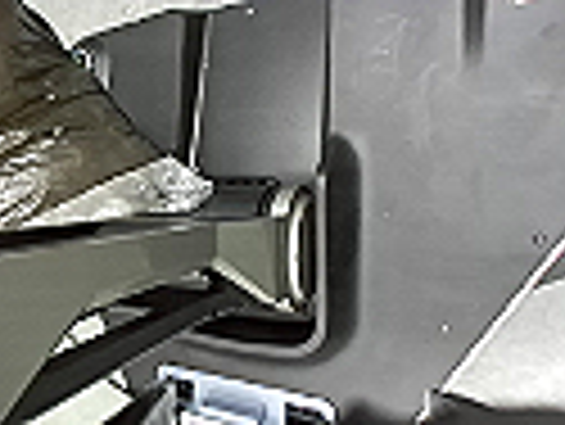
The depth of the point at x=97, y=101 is 12.8 in.
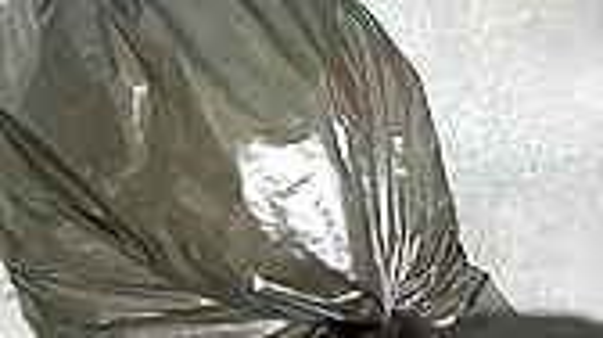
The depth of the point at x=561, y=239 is 27.0 in.
